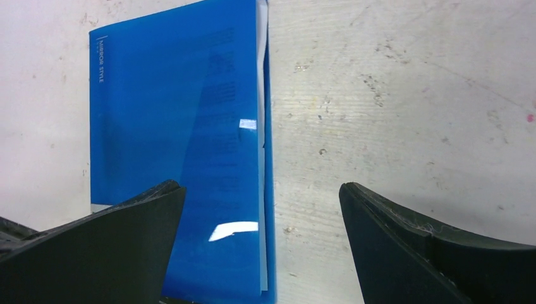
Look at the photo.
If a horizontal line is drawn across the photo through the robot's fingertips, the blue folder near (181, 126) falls above it.
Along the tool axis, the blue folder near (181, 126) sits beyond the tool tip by 14.0 cm.
